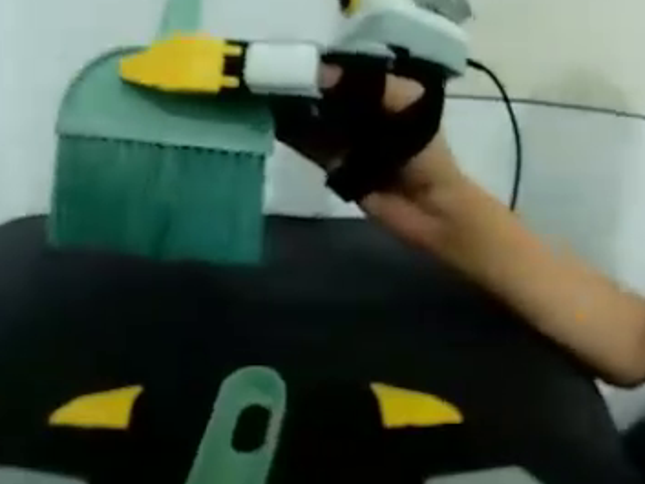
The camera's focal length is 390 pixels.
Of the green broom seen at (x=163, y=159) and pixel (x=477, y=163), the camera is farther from pixel (x=477, y=163).
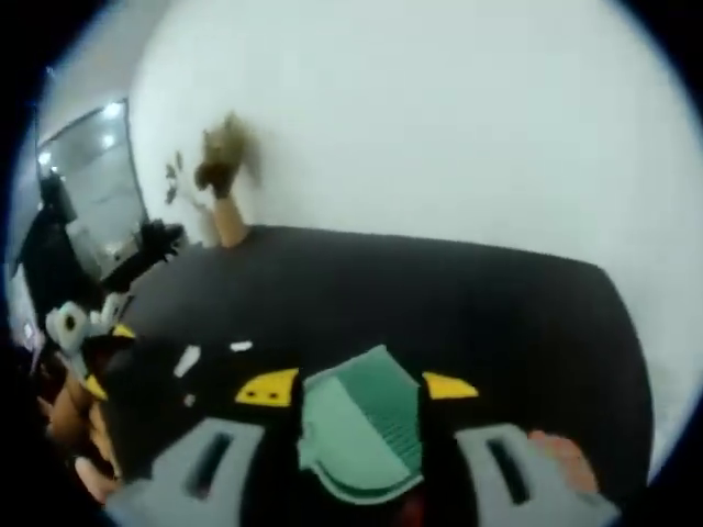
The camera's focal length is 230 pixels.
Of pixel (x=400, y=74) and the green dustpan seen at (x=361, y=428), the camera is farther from pixel (x=400, y=74).
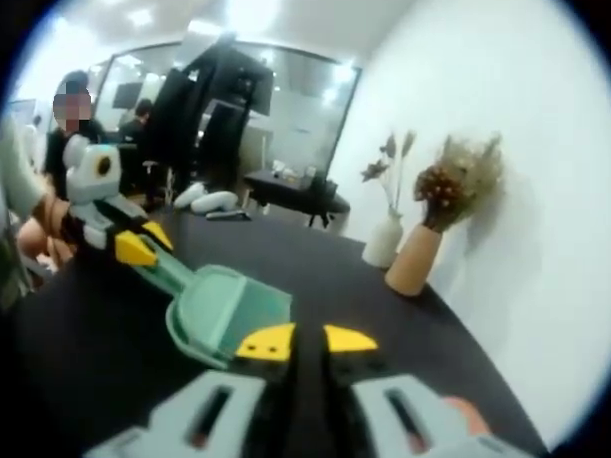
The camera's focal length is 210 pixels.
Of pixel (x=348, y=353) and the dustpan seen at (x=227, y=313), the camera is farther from the dustpan seen at (x=227, y=313).
